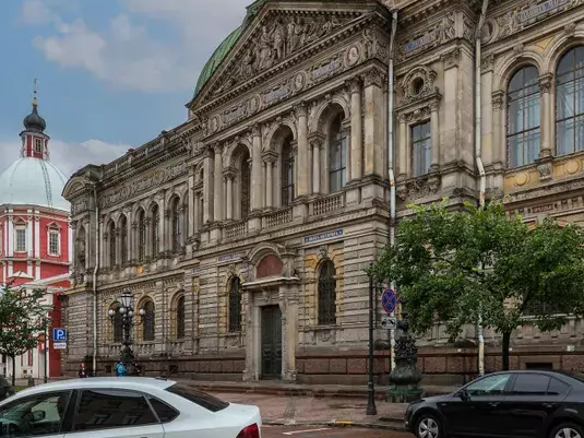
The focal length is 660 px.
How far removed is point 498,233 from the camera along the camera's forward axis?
1578 centimetres

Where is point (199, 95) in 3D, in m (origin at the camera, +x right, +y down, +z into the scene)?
(-4.99, -6.60, 35.23)

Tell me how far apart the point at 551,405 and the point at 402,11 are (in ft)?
64.9

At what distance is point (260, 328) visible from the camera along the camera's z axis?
30697 mm

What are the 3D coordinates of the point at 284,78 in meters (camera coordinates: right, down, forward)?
(-0.38, -6.61, 31.08)

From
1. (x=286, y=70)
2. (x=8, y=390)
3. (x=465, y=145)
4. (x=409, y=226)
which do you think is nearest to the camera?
(x=8, y=390)

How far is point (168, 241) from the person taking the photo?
41.1 metres

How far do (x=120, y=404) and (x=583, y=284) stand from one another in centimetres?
1174

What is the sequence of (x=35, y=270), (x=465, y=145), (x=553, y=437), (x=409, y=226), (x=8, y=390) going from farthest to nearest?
(x=35, y=270) > (x=465, y=145) > (x=409, y=226) > (x=8, y=390) > (x=553, y=437)

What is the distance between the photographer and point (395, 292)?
18.2 meters

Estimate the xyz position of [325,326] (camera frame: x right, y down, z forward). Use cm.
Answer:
(139, 446, 2764)

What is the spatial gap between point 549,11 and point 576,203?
710 centimetres

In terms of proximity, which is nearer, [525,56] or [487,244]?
[487,244]

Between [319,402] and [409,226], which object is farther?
[319,402]

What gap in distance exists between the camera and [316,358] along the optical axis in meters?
27.0

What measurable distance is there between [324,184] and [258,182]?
13.2ft

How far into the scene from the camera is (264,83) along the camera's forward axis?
3202cm

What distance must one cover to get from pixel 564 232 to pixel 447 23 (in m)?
13.0

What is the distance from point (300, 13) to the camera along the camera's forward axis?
30.2 m

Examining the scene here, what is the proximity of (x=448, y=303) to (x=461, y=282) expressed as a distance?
68 cm

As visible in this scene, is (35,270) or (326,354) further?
(35,270)

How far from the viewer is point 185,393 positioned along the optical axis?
7.71 meters

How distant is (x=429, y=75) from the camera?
86.8 ft
